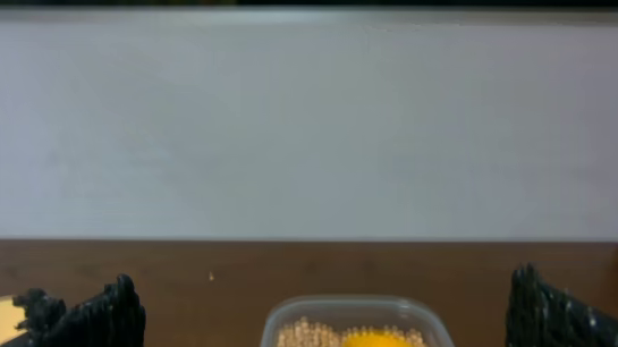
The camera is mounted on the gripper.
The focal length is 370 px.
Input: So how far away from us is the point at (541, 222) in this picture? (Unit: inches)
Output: 25.6
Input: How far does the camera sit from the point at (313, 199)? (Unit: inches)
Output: 24.8
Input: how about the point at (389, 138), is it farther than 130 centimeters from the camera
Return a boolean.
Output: False
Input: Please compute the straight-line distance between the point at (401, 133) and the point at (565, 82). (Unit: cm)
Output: 27.8
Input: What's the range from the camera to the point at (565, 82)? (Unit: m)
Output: 0.590
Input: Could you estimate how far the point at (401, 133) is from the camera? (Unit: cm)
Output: 60.5
